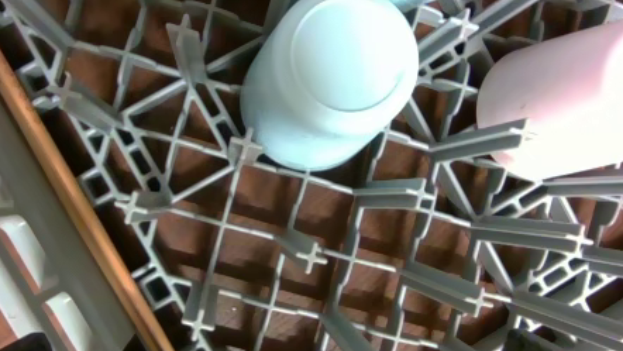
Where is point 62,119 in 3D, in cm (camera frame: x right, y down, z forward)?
(-14.2, -3.2, 25.0)

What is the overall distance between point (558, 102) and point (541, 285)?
129 mm

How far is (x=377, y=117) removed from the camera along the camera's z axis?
0.583ft

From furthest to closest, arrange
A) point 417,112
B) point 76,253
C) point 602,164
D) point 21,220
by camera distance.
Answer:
point 417,112
point 602,164
point 76,253
point 21,220

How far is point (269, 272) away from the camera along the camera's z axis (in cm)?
27.5

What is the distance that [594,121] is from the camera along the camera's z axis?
8.27 inches

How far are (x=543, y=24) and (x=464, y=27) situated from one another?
0.394ft

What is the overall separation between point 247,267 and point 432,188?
0.392 feet

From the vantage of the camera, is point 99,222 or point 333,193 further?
point 333,193

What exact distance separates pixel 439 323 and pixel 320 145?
158 mm

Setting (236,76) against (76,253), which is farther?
(236,76)

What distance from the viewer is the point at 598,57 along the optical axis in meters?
0.206

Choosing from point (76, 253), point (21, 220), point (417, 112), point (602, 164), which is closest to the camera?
point (21, 220)

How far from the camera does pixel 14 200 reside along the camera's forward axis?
0.632 feet

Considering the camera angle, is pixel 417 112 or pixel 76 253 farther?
pixel 417 112

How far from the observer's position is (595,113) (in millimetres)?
207

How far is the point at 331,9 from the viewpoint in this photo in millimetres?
175

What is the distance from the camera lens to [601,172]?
289mm

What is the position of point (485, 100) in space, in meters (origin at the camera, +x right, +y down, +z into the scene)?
(0.096, -0.041, 0.268)

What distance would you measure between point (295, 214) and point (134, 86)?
0.119 meters

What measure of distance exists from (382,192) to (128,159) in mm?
138

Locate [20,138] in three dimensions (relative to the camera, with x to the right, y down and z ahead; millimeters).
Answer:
(-152, -19, 226)

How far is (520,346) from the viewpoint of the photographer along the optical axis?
0.305ft
